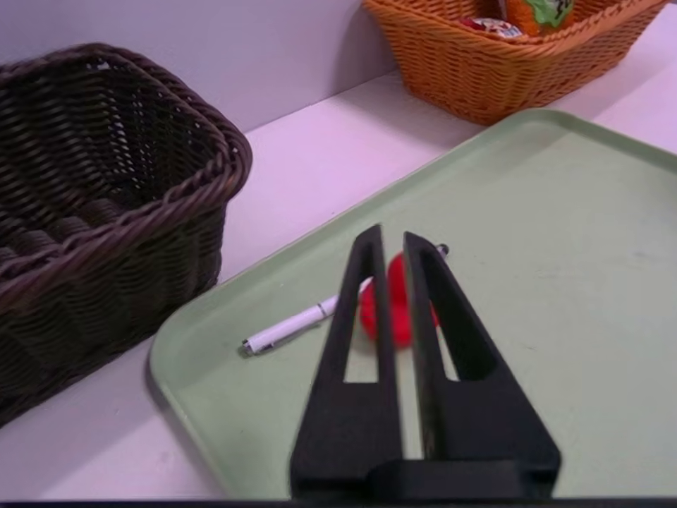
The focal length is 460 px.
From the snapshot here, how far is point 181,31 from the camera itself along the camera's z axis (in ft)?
1.151

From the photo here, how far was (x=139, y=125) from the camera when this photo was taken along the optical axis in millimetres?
308

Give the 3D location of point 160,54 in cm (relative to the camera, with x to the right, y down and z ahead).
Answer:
(-13.5, -15.1, 34.9)

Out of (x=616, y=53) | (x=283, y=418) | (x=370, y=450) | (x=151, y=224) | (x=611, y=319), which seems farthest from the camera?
(x=616, y=53)

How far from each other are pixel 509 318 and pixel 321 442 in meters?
0.213

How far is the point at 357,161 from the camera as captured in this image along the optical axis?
383 millimetres

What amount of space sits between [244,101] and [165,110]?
156 mm

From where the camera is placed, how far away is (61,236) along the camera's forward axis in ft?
1.028

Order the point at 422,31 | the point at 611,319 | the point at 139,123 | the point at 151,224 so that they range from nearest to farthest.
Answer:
1. the point at 151,224
2. the point at 611,319
3. the point at 139,123
4. the point at 422,31

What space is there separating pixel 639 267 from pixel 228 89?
34.4 centimetres

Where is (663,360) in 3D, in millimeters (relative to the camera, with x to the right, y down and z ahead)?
(169, 55, 227)

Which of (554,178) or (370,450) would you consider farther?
(554,178)

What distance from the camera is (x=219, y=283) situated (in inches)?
11.63

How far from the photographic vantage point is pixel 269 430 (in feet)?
0.718

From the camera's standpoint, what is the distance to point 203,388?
0.238 metres

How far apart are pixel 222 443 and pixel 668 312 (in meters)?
0.250

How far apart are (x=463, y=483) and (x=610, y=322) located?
23.6cm

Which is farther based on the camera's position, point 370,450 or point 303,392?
point 303,392

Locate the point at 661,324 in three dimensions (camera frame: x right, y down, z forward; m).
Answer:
(0.179, 0.039, 0.242)

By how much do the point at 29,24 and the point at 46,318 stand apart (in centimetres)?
21.0

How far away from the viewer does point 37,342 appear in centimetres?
20.2

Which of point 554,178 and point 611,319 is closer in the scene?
point 611,319

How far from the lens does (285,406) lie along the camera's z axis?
0.745 feet
